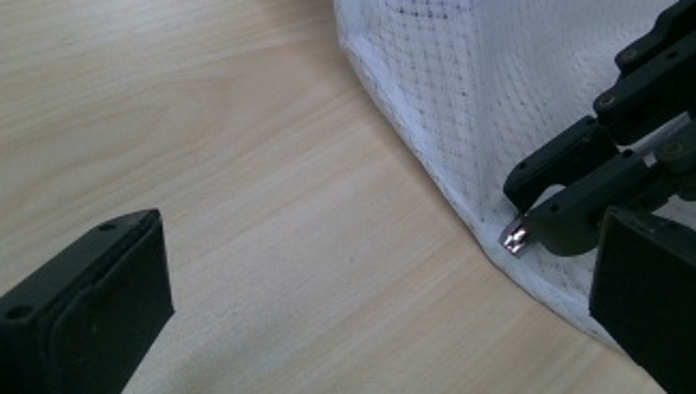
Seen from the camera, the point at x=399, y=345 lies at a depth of 160 millimeters.
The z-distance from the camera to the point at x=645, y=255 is 80 millimeters.
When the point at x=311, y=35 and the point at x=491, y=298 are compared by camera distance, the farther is the point at x=311, y=35.
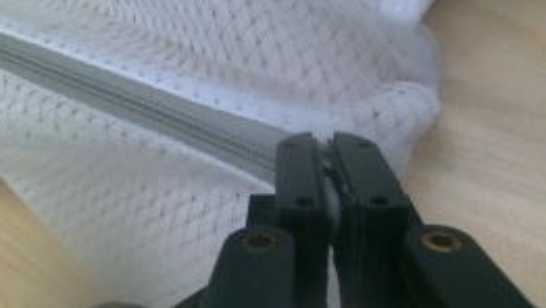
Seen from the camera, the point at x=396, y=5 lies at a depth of 143 millimeters.
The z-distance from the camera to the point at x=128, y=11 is 194 millimeters.
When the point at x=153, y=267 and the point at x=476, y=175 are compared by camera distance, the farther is the point at x=153, y=267.
